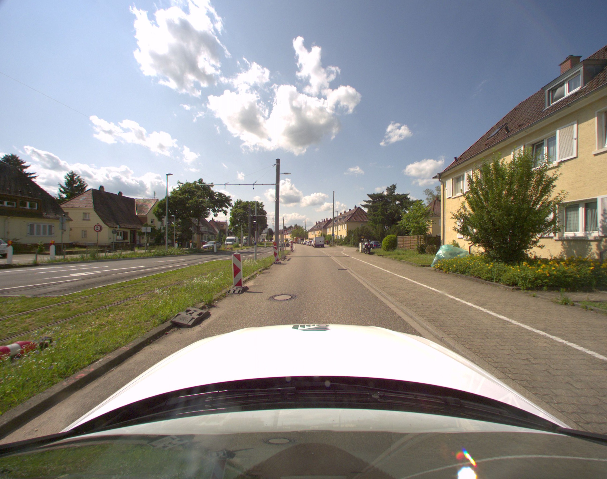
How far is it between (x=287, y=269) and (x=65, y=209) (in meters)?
40.6

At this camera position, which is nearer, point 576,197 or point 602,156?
point 602,156

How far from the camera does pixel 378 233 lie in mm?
47338

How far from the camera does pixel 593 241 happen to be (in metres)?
7.87

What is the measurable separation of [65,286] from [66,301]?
289 centimetres

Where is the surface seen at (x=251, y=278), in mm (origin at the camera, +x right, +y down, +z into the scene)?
(-2347, 1664, 9471)

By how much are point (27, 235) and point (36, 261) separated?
11.8m

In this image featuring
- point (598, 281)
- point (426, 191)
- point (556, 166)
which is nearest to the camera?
point (598, 281)

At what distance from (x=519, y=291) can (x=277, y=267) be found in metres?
10.4

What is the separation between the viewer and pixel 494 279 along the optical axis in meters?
7.41

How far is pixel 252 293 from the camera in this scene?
6.91m

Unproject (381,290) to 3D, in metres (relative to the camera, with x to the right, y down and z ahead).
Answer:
(2.12, 1.49, 6.53)

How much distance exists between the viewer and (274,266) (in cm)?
1417

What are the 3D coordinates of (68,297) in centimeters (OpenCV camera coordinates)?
(-704, 174, 669)

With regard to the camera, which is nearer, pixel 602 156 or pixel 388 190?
pixel 602 156

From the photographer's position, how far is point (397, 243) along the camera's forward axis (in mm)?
27753

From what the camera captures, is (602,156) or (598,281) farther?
(602,156)

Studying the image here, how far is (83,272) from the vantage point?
11.6 m

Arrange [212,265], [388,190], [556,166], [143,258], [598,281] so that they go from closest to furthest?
[598,281], [556,166], [212,265], [143,258], [388,190]

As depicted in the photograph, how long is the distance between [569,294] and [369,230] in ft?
136

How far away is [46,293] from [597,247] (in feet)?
60.2

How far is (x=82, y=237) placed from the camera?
1312 inches

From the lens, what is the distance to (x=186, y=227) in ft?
149
